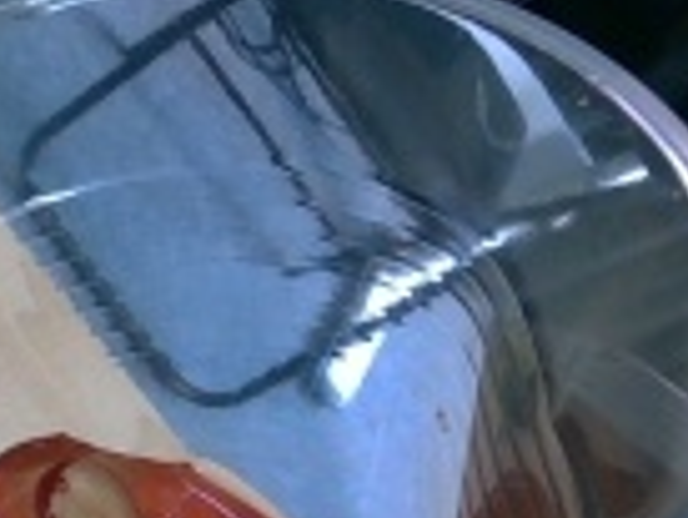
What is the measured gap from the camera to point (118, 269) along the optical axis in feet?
0.438

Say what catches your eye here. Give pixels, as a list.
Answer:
- clear plastic cup (258, 424)

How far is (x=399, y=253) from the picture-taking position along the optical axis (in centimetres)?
13.3

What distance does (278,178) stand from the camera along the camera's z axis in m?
0.130

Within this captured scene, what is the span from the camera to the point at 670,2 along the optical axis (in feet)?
3.450

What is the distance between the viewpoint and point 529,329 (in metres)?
0.117

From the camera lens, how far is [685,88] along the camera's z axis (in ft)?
3.502

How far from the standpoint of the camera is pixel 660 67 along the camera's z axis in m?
1.080
